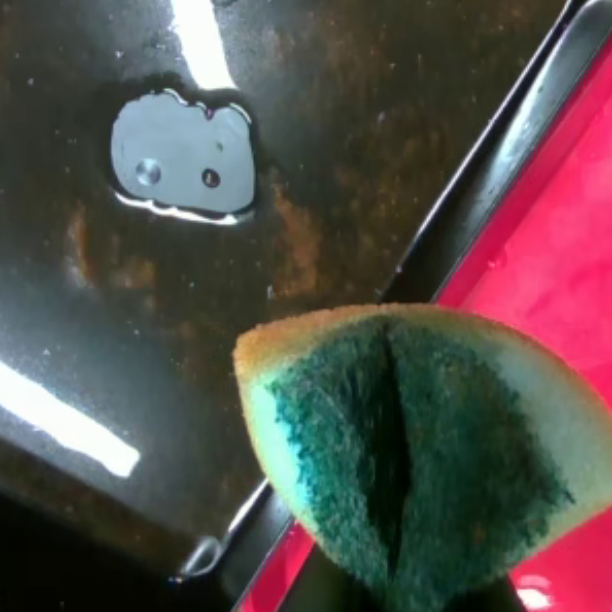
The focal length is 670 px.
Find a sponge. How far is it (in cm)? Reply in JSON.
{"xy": [444, 450], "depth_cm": 7.1}
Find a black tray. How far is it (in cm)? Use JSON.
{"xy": [120, 588], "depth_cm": 23.2}
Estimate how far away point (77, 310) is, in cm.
22.1
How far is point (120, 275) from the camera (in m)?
0.219
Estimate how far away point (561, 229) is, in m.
0.217
